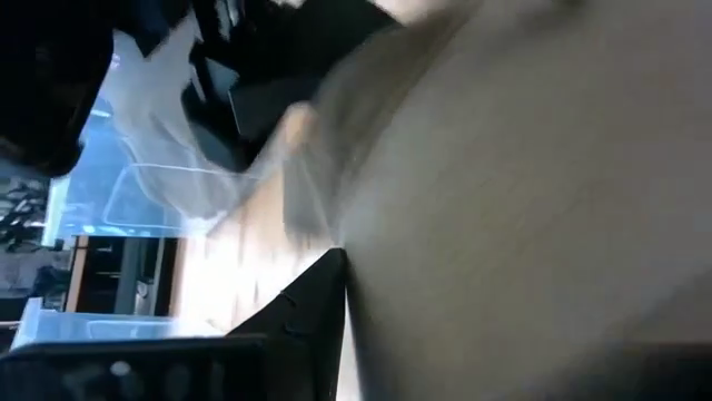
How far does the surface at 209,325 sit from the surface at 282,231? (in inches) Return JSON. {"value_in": 6.6}
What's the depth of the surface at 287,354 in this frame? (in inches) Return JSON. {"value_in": 1.8}
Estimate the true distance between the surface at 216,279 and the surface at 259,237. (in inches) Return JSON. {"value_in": 4.1}
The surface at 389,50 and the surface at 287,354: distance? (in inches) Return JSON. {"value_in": 5.2}
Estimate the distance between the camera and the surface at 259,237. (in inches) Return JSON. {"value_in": 13.6}
